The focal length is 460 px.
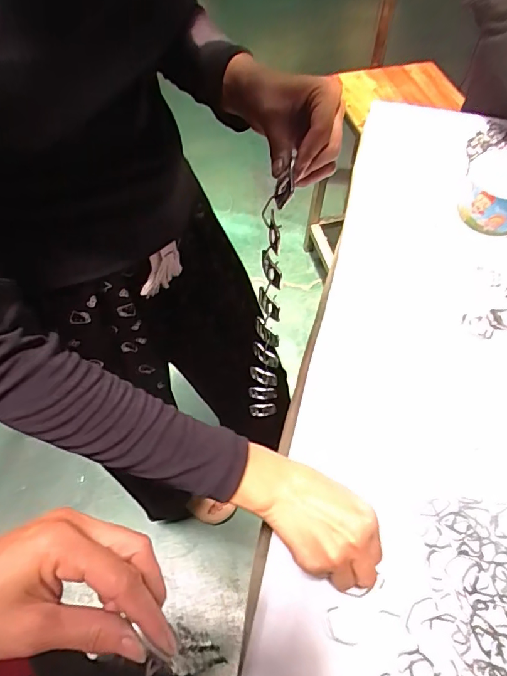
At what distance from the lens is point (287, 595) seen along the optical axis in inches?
15.09

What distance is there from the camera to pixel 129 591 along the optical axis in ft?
0.754

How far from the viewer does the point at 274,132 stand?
14.32 inches

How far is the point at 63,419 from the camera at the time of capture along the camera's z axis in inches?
11.98

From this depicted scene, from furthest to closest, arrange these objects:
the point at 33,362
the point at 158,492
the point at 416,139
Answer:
1. the point at 158,492
2. the point at 416,139
3. the point at 33,362

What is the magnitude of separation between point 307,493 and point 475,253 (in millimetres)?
416

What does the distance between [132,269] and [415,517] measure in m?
0.353

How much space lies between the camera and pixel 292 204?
1.803 metres

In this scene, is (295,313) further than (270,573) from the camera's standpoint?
Yes

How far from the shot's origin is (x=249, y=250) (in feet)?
5.451

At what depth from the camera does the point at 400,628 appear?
370 millimetres

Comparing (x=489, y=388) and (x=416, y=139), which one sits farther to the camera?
(x=416, y=139)

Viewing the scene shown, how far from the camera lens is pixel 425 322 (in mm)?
537

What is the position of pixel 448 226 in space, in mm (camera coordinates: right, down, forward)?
(260, -149, 611)

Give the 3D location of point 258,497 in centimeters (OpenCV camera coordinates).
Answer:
(0.4, 12.3, 35.1)

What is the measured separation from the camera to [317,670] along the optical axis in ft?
1.163

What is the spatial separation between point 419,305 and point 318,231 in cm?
114.7

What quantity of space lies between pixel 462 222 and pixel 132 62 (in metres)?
0.458

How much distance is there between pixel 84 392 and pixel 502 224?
0.552 m

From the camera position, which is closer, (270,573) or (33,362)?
(33,362)

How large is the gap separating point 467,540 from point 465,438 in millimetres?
100

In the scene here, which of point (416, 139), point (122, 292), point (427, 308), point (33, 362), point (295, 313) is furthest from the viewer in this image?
point (295, 313)

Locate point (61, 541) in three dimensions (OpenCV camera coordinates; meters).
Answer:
(-0.097, 0.103, 0.231)
